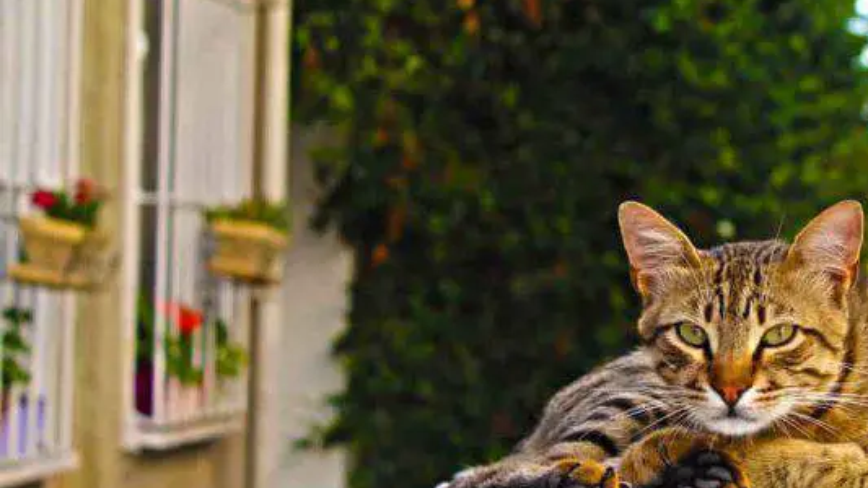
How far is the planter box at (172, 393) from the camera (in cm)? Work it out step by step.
Edges: (135, 393), (201, 393)
Actual size ≈ 26.1 cm
Size in pixels = 201 − 135 = 66 px
Focal length ≈ 2040 px
Distance = focal length × actual size / size in pixels = 2040 × 26.1 / 66 = 806.7 cm
